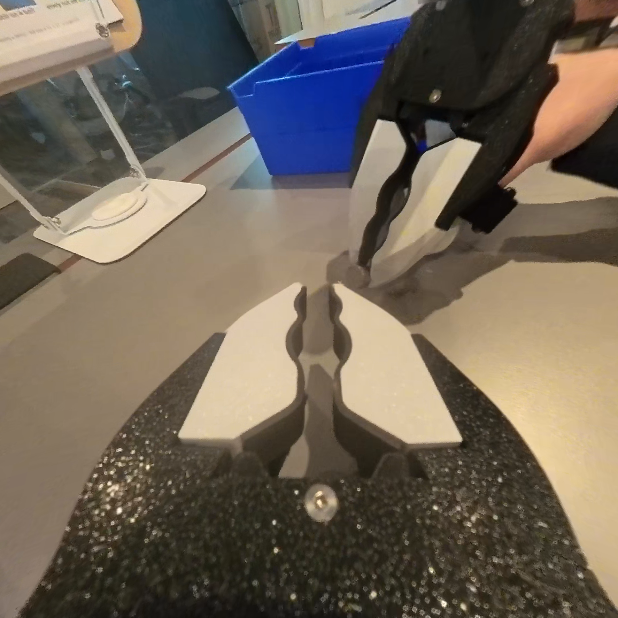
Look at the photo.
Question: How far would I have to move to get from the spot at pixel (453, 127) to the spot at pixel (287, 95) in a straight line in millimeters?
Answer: 219 millimeters

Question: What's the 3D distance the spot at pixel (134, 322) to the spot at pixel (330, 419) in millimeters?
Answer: 195 millimeters

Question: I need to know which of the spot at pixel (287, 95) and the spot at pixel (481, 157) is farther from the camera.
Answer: The spot at pixel (287, 95)

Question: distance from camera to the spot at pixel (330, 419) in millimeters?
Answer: 162 millimeters

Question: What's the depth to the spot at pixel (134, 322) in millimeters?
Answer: 252 millimeters

